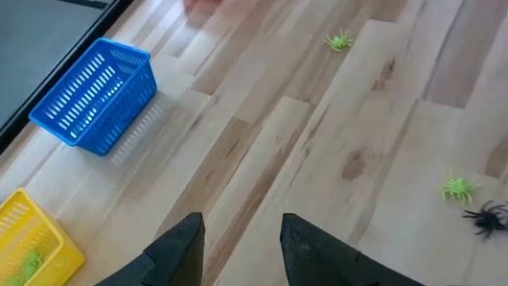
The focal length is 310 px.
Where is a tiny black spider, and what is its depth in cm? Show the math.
Location: (487, 217)
Edges: (481, 208), (491, 233)
Apparent size = sqrt((491 - 481)**2 + (233 - 208)**2) = 27 px
Actual size ~ 2.1 cm
Distance from the camera = focal length * actual size / apparent size = 310 * 2.1 / 27 = 24.1 cm
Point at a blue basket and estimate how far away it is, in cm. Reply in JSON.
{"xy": [95, 101], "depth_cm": 46.7}
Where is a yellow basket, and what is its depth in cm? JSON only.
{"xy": [20, 231], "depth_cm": 37.1}
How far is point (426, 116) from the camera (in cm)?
31.1
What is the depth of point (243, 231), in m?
0.314
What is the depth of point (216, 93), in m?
0.409
